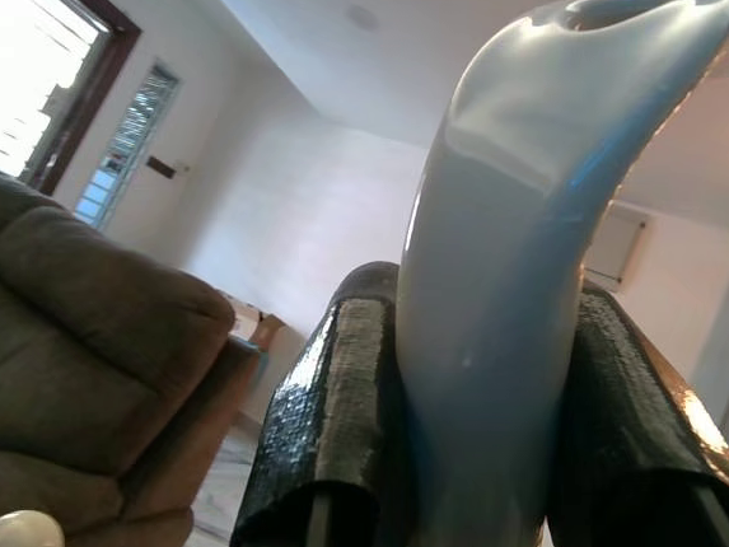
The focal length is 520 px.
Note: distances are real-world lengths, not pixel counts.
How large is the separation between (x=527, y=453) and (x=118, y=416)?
1023 millimetres

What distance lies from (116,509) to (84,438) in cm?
14.0

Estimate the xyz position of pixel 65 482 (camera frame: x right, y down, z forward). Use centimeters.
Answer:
(-51.1, 35.9, 89.7)

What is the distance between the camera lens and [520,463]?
62mm

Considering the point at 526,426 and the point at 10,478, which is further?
the point at 10,478

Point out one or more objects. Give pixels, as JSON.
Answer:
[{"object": "ceiling", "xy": [355, 27]}]

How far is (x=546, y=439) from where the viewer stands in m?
0.062

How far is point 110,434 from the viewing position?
93.4 centimetres

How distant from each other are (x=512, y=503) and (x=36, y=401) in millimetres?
1096

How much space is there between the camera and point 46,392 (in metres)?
0.958

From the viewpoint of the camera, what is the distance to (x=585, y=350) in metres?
0.062

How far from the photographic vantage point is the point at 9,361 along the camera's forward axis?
1002 millimetres

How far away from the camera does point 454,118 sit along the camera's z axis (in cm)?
6.5

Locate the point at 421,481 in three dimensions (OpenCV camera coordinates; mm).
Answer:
(7, 27, 65)

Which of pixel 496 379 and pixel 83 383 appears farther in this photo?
pixel 83 383

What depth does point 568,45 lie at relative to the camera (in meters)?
0.062
